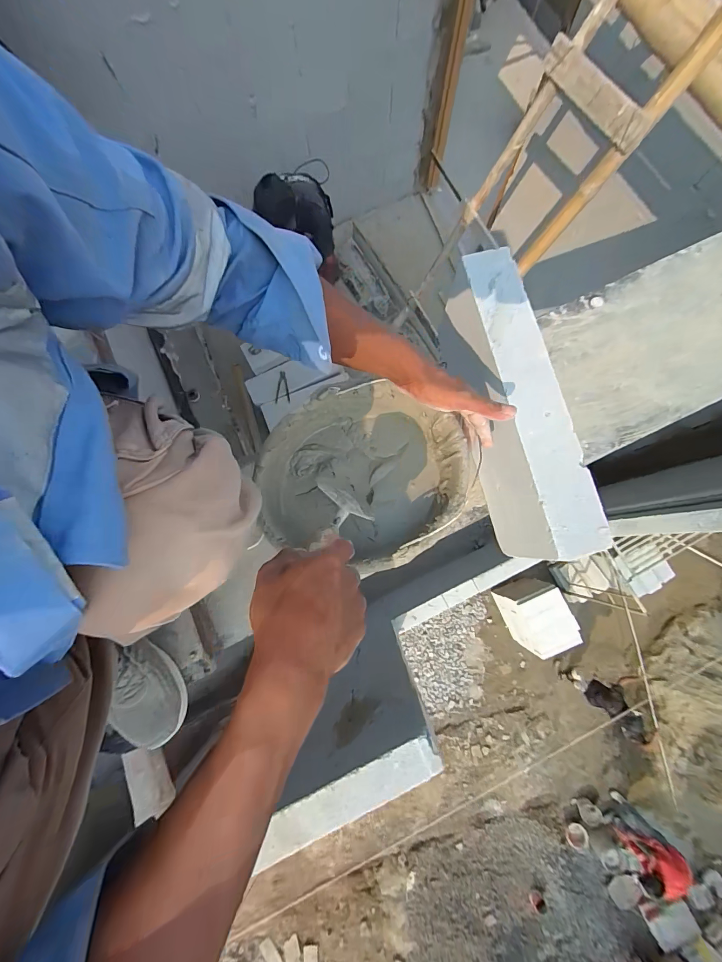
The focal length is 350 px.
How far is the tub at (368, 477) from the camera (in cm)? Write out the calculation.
Edge pixels: (254, 475), (478, 475)
True size ≈ 31.8 cm
Size in the image = 478 − 254 = 224 px
Depth = focal length × true size ÷ size in the image = 350 × 31.8 ÷ 224 = 49.7 cm
